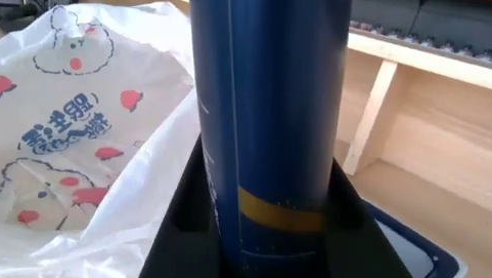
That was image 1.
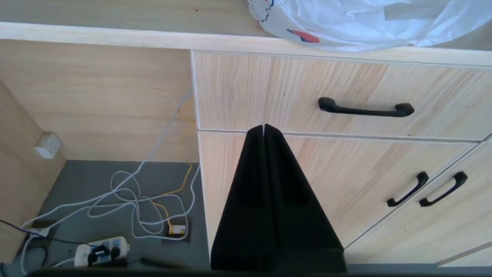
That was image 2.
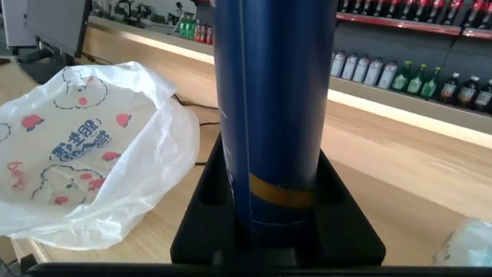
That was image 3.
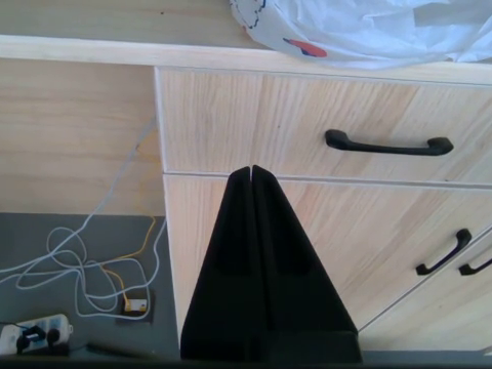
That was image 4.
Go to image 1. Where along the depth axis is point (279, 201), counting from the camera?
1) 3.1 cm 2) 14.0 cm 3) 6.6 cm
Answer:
3
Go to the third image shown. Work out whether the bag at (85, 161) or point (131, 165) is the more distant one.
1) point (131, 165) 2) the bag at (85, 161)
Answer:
2
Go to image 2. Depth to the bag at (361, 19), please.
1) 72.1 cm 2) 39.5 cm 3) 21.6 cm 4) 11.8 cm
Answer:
3
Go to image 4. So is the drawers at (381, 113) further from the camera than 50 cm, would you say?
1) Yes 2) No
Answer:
2
